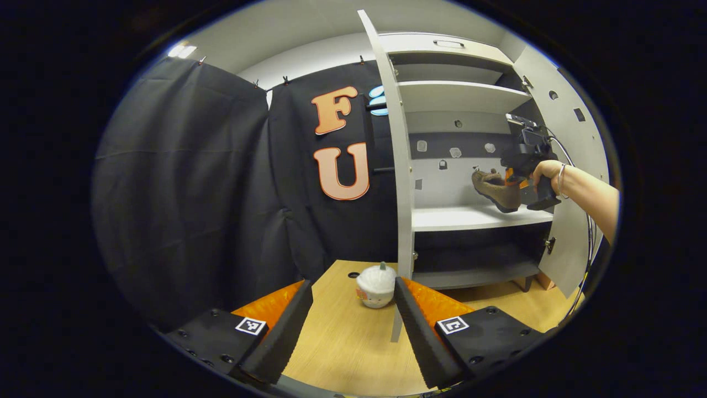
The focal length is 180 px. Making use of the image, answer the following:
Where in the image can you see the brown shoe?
(496, 189)

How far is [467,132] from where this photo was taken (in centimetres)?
62.2

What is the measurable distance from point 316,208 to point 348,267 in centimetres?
46.4

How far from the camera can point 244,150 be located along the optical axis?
3.163ft

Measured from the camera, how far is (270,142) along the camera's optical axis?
3.819 ft

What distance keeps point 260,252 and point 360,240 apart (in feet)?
2.04

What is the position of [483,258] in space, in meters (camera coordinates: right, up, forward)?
(0.490, -0.241, 0.504)

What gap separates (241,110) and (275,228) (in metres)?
0.99

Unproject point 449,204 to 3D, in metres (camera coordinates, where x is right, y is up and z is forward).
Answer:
(0.428, -0.013, 0.705)

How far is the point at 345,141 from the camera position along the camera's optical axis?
98.7 centimetres

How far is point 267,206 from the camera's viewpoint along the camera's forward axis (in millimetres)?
1057

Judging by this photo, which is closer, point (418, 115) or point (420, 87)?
point (420, 87)

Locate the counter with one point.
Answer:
[342, 342]

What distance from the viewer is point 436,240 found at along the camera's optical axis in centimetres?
71.0

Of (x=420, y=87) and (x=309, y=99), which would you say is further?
(x=309, y=99)

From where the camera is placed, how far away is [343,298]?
59.8 cm

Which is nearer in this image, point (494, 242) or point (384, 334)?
point (384, 334)

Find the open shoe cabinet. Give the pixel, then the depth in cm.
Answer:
(469, 218), 46.6 cm

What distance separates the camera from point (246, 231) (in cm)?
90.6

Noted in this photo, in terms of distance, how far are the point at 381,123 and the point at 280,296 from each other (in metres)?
0.97
